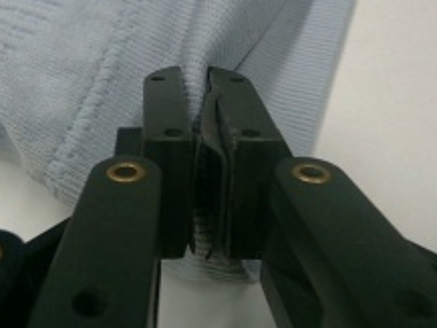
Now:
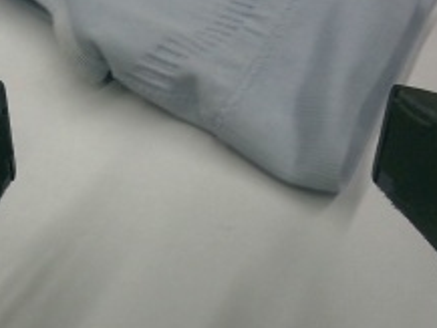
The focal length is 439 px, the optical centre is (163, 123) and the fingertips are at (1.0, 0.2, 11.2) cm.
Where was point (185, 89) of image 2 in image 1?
out of view
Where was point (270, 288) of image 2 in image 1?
out of view
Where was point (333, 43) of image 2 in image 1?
out of view
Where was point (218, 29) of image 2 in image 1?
out of view
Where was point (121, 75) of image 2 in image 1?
out of view
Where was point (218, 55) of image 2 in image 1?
[39, 50]
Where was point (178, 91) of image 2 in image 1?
out of view
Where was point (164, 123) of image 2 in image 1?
out of view
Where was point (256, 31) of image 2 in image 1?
out of view
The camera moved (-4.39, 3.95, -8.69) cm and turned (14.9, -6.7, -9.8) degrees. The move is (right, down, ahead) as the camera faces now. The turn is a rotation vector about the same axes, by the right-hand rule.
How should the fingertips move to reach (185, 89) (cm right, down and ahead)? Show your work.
In image 1: out of view, so can't triangulate
Estimated depth ≈ 19.8 cm
Right of the camera = (x - centre x) · depth / focal length = (185 - 163) · 19.8 / 439 = 1.0 cm
Down from the camera = (y - centre y) · depth / focal length = (89 - 123) · 19.8 / 439 = -1.5 cm
From the fingertips = (right, down, depth) - fingertips = (1.0, -1.5, 19.8) - (1.0, 0.2, 11.2) = (0.0, -1.7, 8.6) cm
If I closed now, would that point be between the fingertips? no
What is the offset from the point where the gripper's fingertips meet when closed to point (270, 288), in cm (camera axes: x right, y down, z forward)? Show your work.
In image 1: out of view, so can't triangulate
Estimated depth ≈ 15.0 cm
Right of the camera = (x - centre x) · depth / focal length = (270 - 163) · 15.0 / 439 = 3.7 cm
Down from the camera = (y - centre y) · depth / focal length = (288 - 123) · 15.0 / 439 = 5.6 cm
From the fingertips = (right, down, depth) - fingertips = (3.7, 5.6, 15.0) - (1.0, 0.2, 11.2) = (2.7, 5.4, 3.8) cm
If I closed now, would that point be between the fingertips? no
